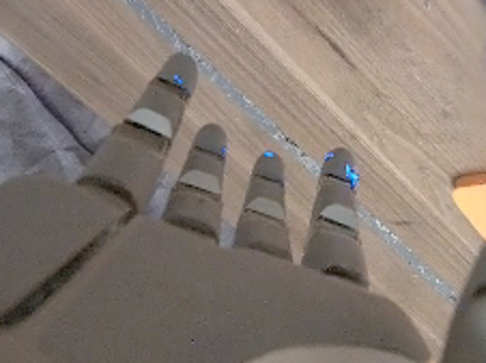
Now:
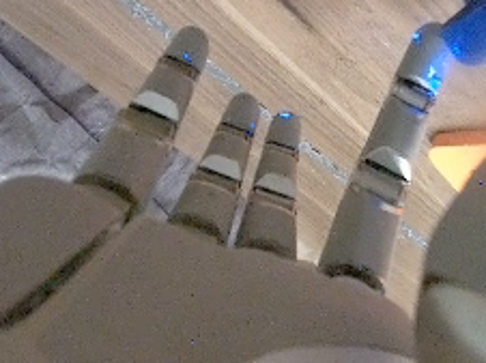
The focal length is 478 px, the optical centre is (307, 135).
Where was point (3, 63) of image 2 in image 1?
[42, 110]
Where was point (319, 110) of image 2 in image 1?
[349, 144]
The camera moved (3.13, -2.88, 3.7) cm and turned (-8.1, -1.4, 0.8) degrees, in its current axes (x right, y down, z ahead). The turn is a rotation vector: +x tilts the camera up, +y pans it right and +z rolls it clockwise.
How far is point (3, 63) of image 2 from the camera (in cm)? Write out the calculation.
Same point in image 1: (42, 110)
Lens distortion: small, but non-square pixels can throw off triangulation
Depth by eye ≈ 50.4 cm
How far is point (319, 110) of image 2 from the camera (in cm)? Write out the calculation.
Same point in image 1: (349, 144)
Lens distortion: small
With the camera's turn undone = (349, 144) rotated by (8.1, 1.4, -0.8) degrees = (361, 75)
Disparity in x = 361 − 319 = 42 px
Pixels from centre = 361 − 307 = 54 px
Depth = (focal length × move right − pixels from centre × move ahead) / disparity = (478 × 3.13 − 54 × 3.7) / 42 = (1496.14 − 199.8) / 42 = 1296.34 / 42 = 30.9 cm
